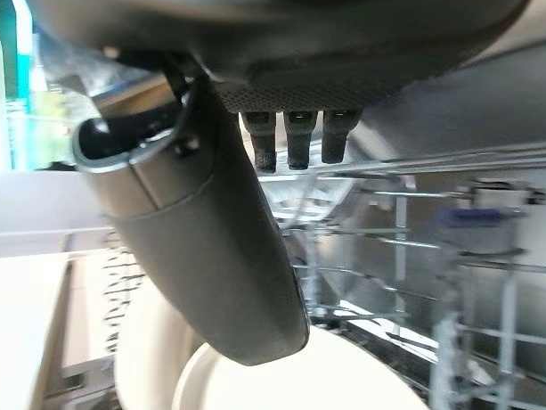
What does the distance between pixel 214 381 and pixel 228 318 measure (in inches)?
7.56

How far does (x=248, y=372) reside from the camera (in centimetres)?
21.7

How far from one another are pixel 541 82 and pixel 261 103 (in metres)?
0.18

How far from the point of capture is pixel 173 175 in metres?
0.05

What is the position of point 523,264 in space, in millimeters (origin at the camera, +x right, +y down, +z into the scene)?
(177, 42, 190)

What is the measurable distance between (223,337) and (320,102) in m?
0.08

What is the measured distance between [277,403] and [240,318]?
0.17 meters

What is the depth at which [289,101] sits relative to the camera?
0.07 metres

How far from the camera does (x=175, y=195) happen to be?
2.18 inches

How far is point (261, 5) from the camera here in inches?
1.70

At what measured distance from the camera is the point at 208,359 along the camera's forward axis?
0.23m

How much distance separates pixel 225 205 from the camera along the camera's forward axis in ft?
0.20

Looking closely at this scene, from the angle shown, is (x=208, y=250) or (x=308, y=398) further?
(x=308, y=398)

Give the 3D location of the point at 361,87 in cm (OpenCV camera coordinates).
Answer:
(2.2, -2.9, 6.8)

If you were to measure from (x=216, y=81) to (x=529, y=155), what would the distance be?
0.21 metres

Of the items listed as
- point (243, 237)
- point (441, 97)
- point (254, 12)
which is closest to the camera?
point (254, 12)

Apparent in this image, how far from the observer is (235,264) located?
2.70 inches

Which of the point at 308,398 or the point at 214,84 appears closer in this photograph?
the point at 214,84

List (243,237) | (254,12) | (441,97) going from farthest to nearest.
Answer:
(441,97) → (243,237) → (254,12)

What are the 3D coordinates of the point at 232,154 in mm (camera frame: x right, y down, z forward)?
(-9, -12, 63)

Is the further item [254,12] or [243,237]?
[243,237]

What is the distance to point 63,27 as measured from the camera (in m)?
0.04
